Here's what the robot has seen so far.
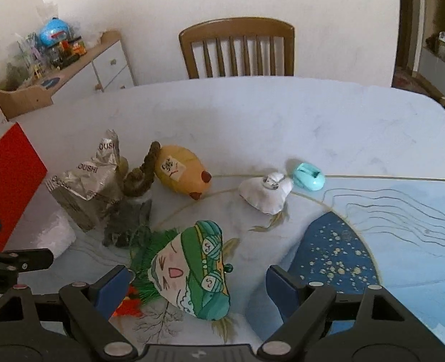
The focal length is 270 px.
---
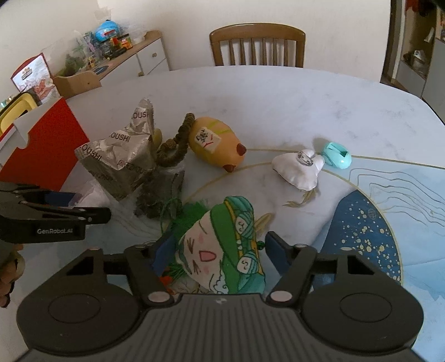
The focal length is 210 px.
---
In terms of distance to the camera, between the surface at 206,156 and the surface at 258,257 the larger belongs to the surface at 206,156.
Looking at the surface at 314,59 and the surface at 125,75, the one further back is the surface at 314,59.
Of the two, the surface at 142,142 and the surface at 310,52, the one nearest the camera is the surface at 142,142.
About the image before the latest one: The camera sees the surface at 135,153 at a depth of 15.1 inches.
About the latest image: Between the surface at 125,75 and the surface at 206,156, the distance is 28.4 inches.
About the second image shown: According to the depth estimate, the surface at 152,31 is 33.7 inches from the camera.
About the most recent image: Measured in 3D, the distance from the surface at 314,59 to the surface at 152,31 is 34.9 inches.
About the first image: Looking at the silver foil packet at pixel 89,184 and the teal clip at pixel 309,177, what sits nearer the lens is the silver foil packet.
